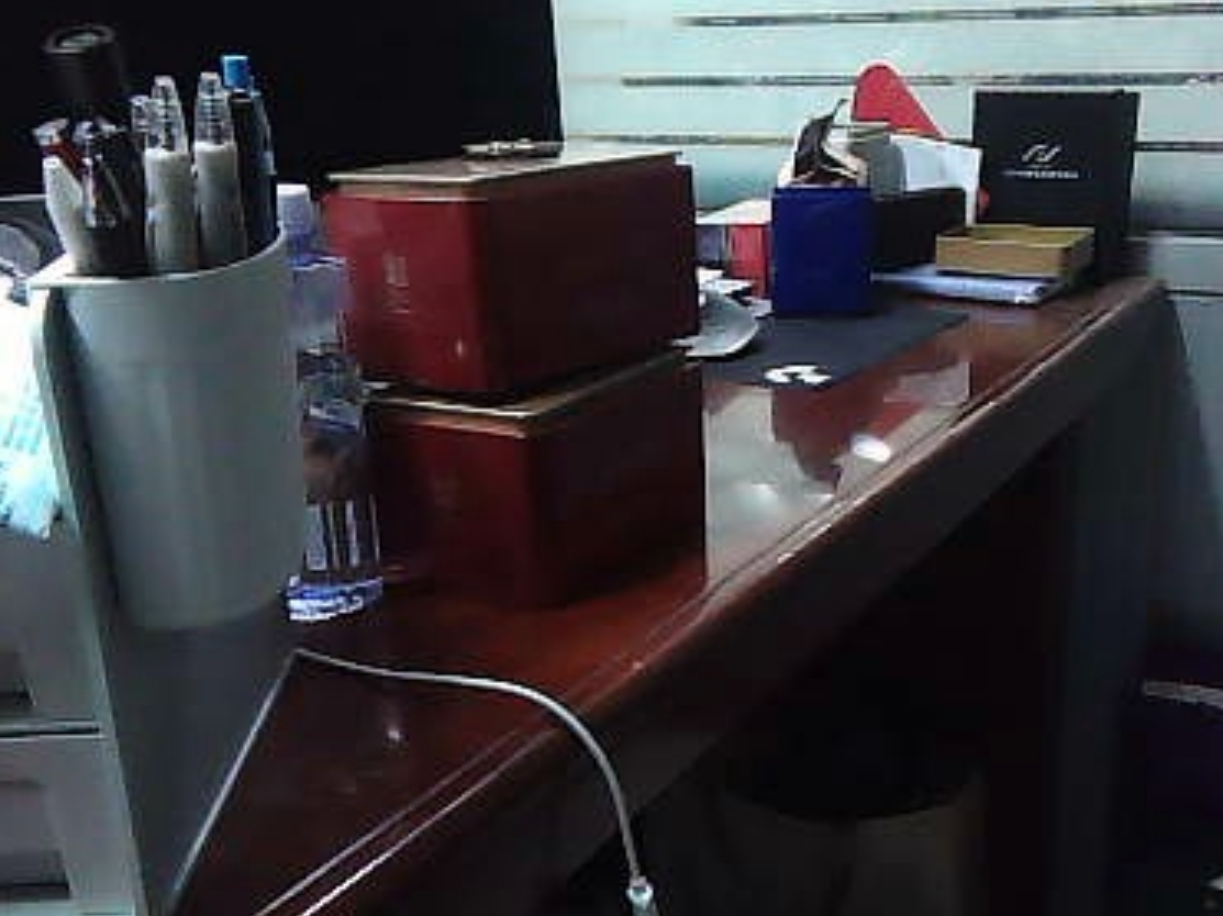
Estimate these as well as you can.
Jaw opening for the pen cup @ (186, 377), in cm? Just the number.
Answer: 5.5
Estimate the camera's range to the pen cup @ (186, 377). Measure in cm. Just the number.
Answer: 38.1
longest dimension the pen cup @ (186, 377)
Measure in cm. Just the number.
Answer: 9.2
